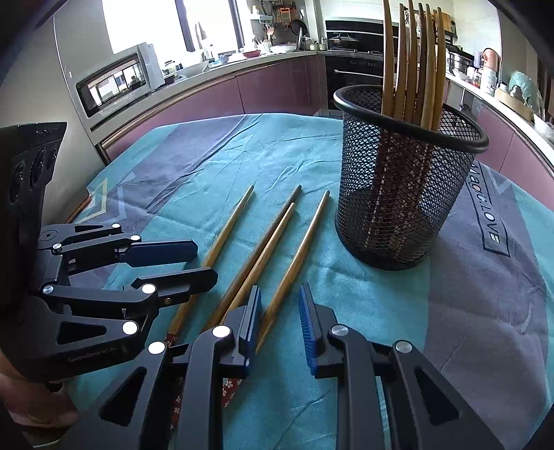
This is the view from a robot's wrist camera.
Question: The spot at pixel (286,376) vs the spot at pixel (227,300), which is nearer the lens?
Answer: The spot at pixel (286,376)

Question: Now determine: the spot at pixel (310,177) or the spot at pixel (386,162), which is farther from the camera?
Answer: The spot at pixel (310,177)

Question: Distance from the spot at pixel (286,376) to the spot at pixel (386,162)? Report lengths in inches. No need to be exact.
Answer: 5 inches

